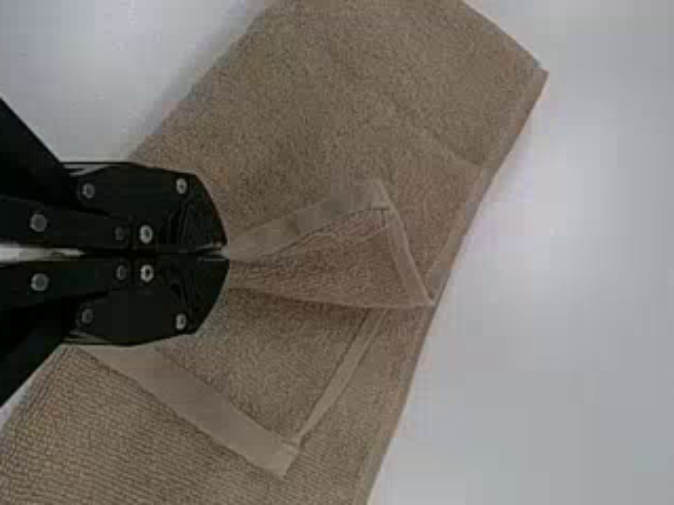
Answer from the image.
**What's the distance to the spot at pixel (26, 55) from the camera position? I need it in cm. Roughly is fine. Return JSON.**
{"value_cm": 24}

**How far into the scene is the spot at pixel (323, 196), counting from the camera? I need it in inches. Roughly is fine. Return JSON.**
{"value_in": 11}

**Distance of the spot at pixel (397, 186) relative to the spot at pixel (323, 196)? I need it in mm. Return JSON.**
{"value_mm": 50}

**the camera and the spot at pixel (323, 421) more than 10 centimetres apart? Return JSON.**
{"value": true}

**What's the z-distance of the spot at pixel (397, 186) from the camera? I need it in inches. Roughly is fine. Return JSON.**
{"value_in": 11}

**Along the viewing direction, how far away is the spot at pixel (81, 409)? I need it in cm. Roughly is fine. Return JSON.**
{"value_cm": 22}

